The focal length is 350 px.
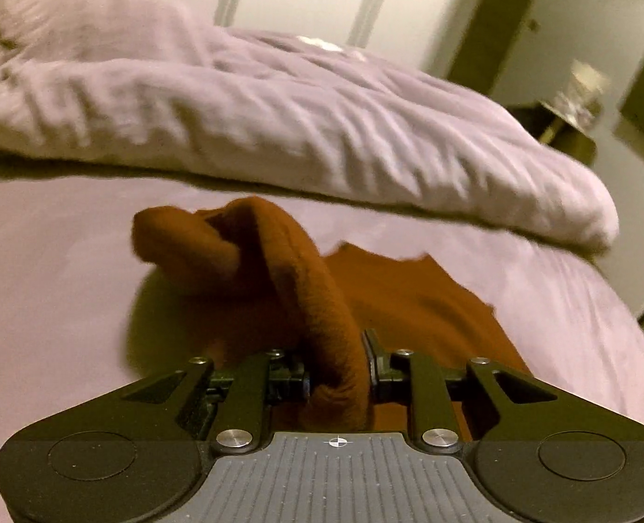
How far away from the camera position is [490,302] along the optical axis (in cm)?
42.5

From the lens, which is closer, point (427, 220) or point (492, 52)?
point (427, 220)

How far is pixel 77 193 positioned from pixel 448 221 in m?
0.558

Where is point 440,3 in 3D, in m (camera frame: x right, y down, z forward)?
(0.718, -1.595, 1.634)

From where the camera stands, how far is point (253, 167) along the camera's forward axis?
450 mm

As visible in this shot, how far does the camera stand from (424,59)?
1909mm

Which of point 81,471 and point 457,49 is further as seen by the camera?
point 457,49

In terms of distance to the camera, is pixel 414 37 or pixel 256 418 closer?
pixel 256 418

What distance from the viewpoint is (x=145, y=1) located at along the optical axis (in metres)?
0.507

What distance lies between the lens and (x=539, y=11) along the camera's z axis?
2.039 meters

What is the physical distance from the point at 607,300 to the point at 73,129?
0.949 meters

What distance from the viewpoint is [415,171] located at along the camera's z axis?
493mm

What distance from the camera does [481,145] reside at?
52.0 cm

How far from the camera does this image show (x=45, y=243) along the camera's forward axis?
0.974 feet

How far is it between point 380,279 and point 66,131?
450 millimetres

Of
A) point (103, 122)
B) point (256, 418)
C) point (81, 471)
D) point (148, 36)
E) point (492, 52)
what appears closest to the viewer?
point (81, 471)

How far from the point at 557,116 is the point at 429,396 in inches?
94.77

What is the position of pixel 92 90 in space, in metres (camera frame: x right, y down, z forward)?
(-0.309, -0.224, 0.349)

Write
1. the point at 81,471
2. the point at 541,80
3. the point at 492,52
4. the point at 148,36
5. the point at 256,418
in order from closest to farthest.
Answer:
the point at 81,471 < the point at 256,418 < the point at 148,36 < the point at 541,80 < the point at 492,52

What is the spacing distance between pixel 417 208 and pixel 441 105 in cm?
37.3

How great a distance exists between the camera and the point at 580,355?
38.6 cm

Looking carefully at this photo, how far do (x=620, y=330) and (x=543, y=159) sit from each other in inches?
14.55

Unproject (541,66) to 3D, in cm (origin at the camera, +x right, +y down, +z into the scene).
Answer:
(177.8, -158.9, 211.2)
